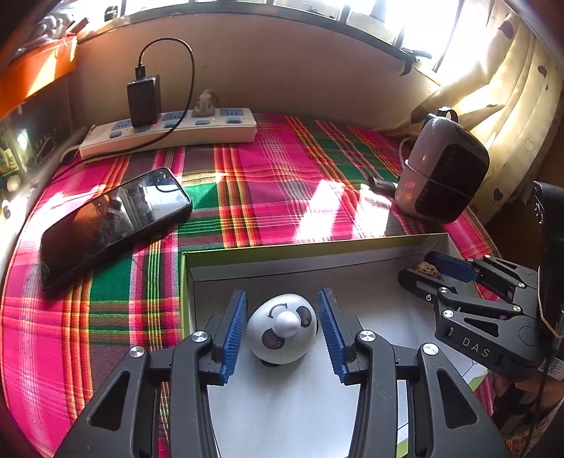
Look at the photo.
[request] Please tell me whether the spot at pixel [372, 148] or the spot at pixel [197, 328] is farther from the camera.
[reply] spot at pixel [372, 148]
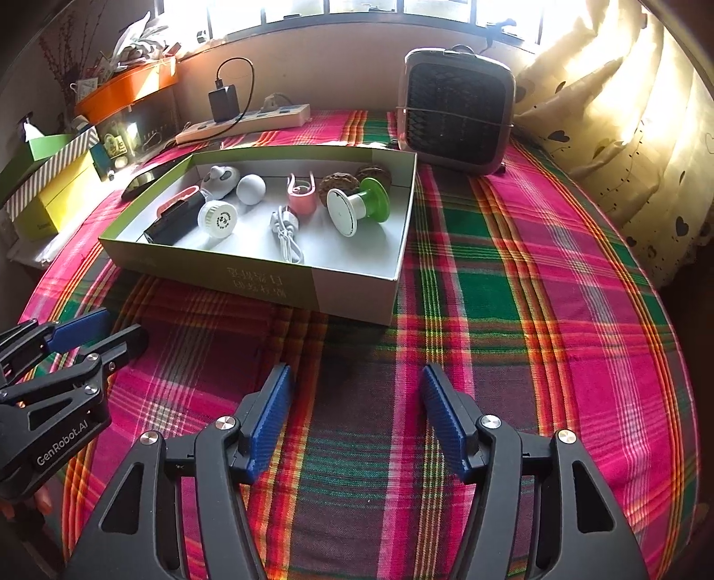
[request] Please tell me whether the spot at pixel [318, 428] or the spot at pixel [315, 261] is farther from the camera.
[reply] spot at pixel [315, 261]
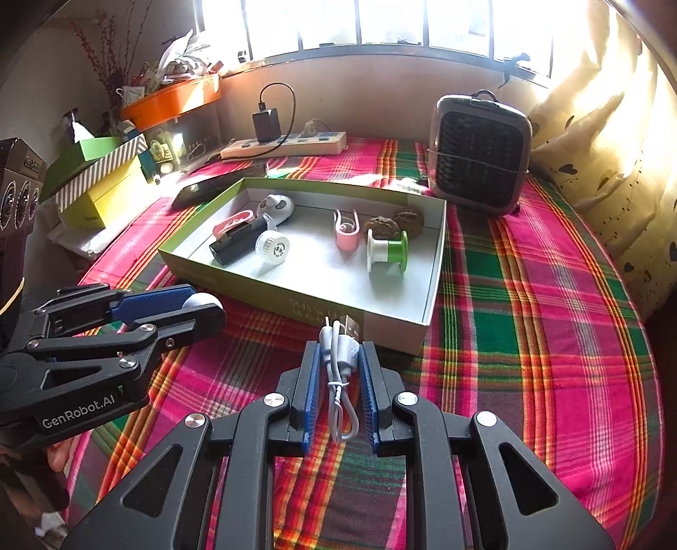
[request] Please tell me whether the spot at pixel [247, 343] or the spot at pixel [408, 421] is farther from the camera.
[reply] spot at pixel [247, 343]
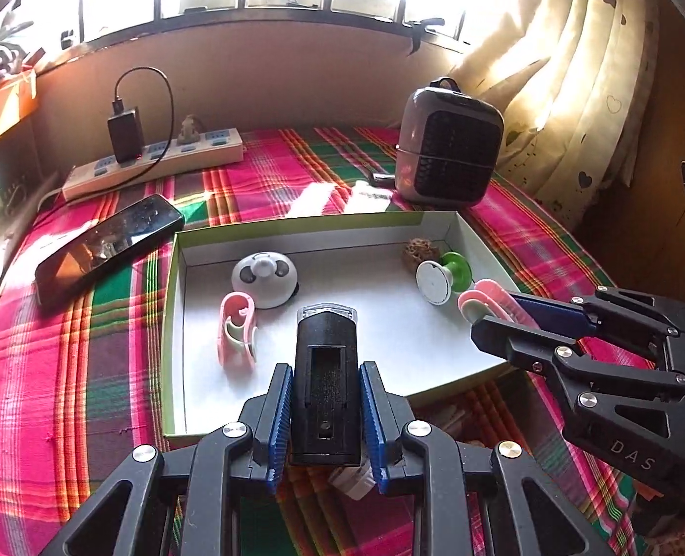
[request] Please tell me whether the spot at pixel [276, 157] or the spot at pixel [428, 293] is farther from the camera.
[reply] spot at pixel [276, 157]
